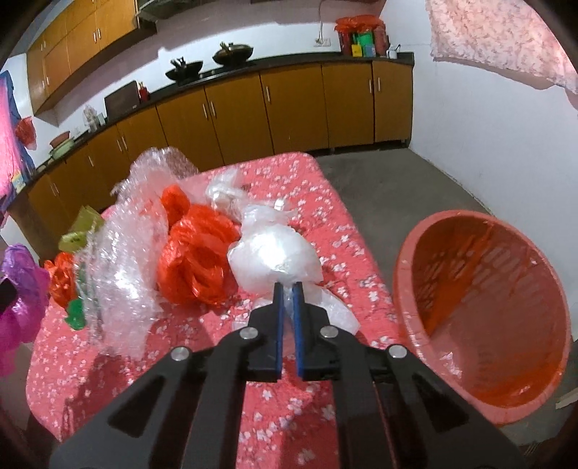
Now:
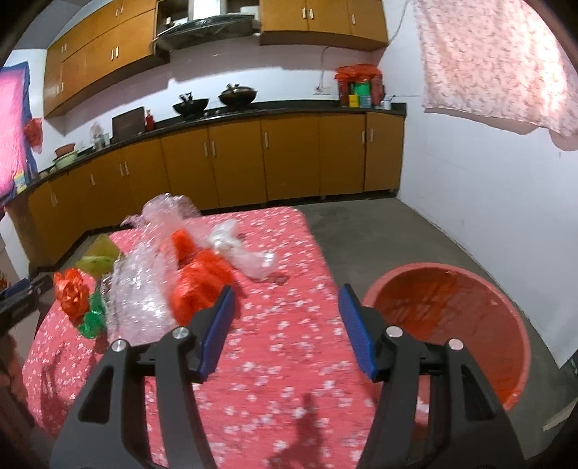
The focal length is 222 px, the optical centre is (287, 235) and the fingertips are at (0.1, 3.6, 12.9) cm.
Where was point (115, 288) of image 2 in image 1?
[91, 265]
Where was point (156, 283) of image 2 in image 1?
[135, 252]
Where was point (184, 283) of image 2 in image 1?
[170, 248]
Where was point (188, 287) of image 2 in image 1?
[175, 252]
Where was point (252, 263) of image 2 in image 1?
[259, 215]
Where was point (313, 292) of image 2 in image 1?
[337, 246]
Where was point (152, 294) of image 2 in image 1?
[129, 267]
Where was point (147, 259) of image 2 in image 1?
[127, 224]
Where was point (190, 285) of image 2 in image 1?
[177, 249]
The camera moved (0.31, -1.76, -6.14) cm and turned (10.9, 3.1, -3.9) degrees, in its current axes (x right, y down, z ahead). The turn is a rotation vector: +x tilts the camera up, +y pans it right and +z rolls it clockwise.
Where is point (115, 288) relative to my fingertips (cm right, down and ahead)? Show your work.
Match in image 1: (91, 265)
Lens distortion: too large to triangulate
Depth by eye ≈ 18.8 cm
Right of the camera ≈ -19.3 cm
Down from the camera ≈ 5.9 cm
From the fingertips = (right, down, depth) − fingertips = (-19.3, 5.9, 18.8) − (0.1, 3.6, 12.9) = (-19.4, 2.3, 5.9) cm
Between the fingers? no
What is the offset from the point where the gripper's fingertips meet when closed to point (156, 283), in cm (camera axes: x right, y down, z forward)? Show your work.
Match in image 1: (135, 252)
Lens distortion: too large to triangulate
Depth by eye ≈ 20.0 cm
Right of the camera ≈ -13.7 cm
Down from the camera ≈ 5.0 cm
From the fingertips = (right, down, depth) − fingertips = (-13.7, 5.0, 20.0) − (0.1, 3.6, 12.9) = (-13.8, 1.4, 7.1) cm
Between the fingers? no
